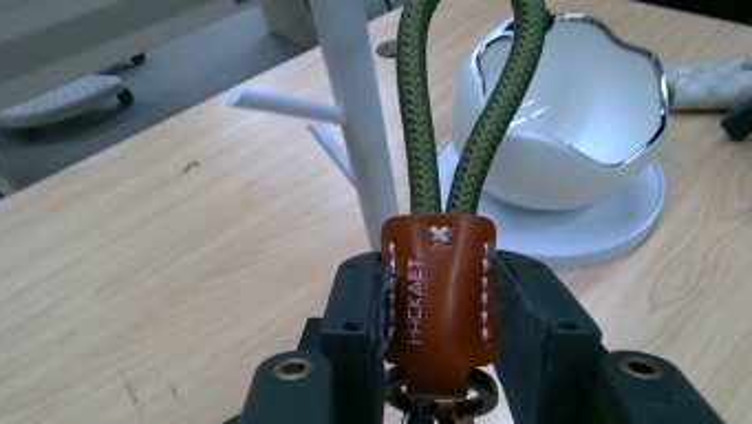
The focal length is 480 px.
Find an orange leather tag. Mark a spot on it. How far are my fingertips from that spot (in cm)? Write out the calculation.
Where the fingertips would meet: at (431, 297), depth ~ 11.4 cm
Orange leather tag: at (437, 246), depth ~ 9.3 cm
Ahead = object depth - fingertip depth = 9.3 - 11.4 = -2.1 cm
Right of the fingertips ~ 0.0 cm
Down from the fingertips ~ -1.1 cm
Distance = sqrt(ahead**2 + right**2 + down**2) = sqrt((-2.1)**2 + 0.0**2 + (-1.1)**2) = 2.4 cm
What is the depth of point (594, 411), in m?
0.07
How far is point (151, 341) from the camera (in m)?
0.31
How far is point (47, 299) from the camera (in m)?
0.34
